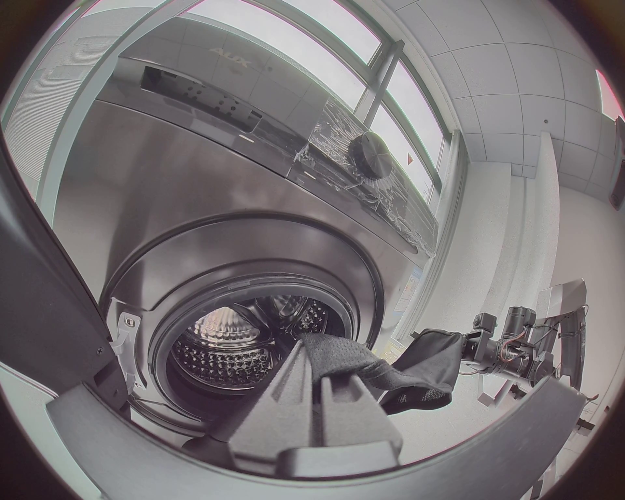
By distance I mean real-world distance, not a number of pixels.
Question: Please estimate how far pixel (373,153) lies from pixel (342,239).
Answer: It's about 11.0 cm.

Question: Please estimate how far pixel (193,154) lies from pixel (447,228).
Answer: It's about 235.3 cm.

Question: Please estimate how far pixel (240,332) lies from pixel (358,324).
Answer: It's about 39.9 cm.

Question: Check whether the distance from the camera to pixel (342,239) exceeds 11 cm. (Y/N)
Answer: Y

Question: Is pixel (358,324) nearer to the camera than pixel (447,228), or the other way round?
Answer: That's pixel (358,324).

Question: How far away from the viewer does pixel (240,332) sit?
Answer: Maybe 49.0 cm.

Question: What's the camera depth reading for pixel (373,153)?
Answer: It's about 17.3 cm away.

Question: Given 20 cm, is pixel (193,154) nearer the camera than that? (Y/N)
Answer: Y

